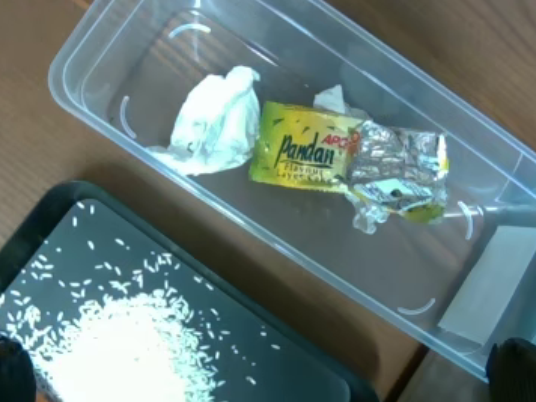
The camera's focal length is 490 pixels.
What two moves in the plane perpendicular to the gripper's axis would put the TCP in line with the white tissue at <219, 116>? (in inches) The in-plane displacement from the gripper axis to the white tissue at <219, 116> amounts to 1.0 in left and 1.0 in down.
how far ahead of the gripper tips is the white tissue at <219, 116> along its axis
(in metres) The approach-axis offset between the TCP and the white tissue at <219, 116> is 0.245 m.
